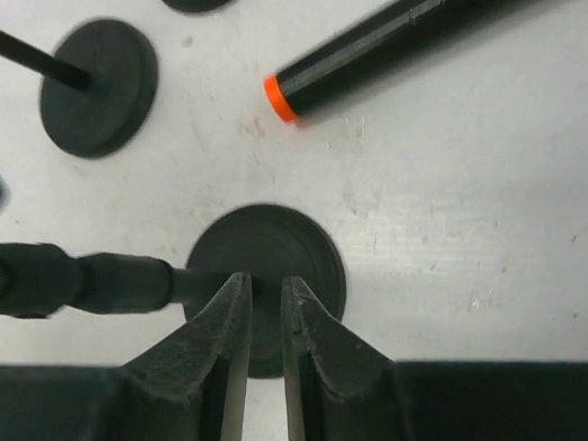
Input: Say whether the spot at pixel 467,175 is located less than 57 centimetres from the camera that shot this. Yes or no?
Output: Yes
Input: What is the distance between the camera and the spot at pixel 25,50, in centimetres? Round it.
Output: 33 centimetres
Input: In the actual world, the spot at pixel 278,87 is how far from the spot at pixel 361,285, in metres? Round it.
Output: 0.13 metres
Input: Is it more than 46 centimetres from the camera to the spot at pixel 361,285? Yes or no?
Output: No
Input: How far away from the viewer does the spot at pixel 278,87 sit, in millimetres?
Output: 298 millimetres
